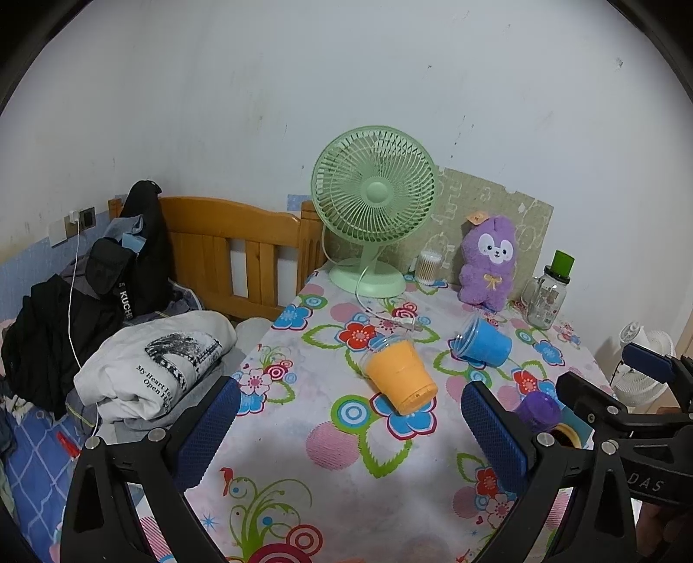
farther from camera: the spot at pixel (x=350, y=292) than the spot at pixel (x=262, y=441)? Write 1 for yes and 0 for no.
Answer: 1
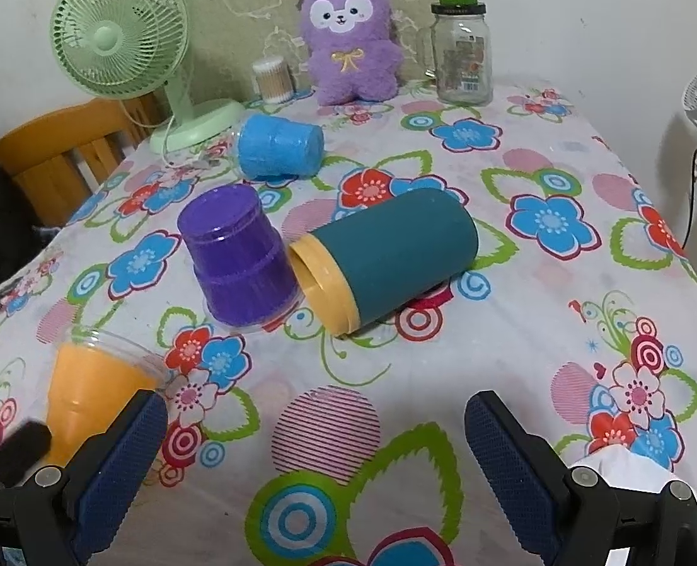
farther from camera: the spot at pixel (x=193, y=288) than the spot at pixel (x=374, y=514)? Write 1 for yes and 0 for no.
Answer: 1
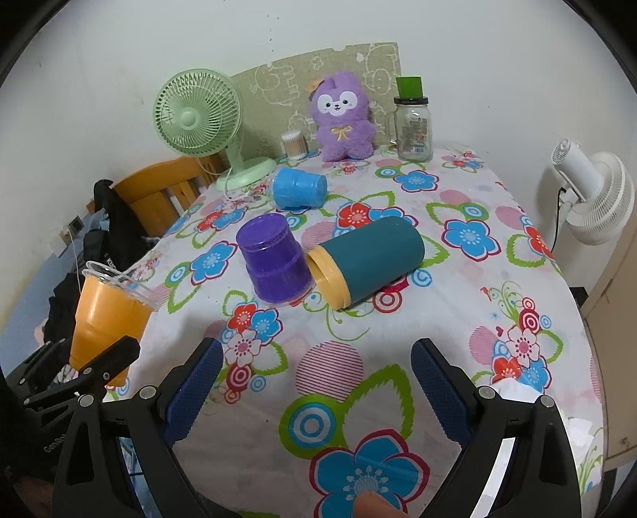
farther from camera: the spot at pixel (x=347, y=199) than the spot at pixel (x=316, y=394)? Write 1 for yes and 0 for no.
Answer: 1
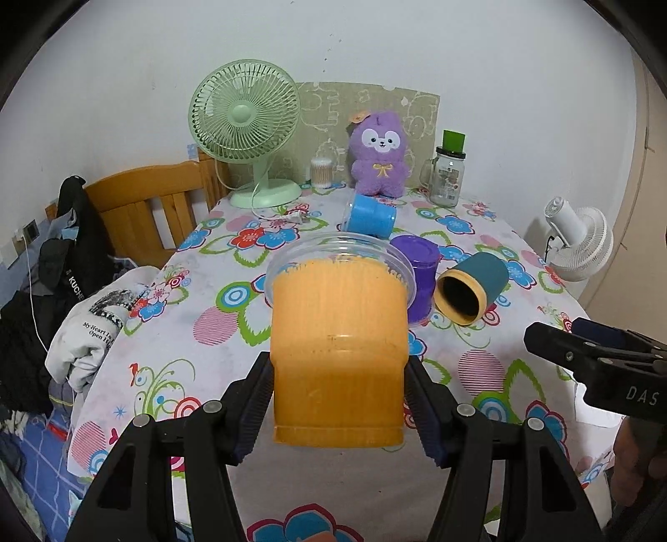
farther from camera: the spot at pixel (x=375, y=124) than the spot at pixel (x=471, y=260)? Write 1 for yes and 0 for no.
Answer: 1
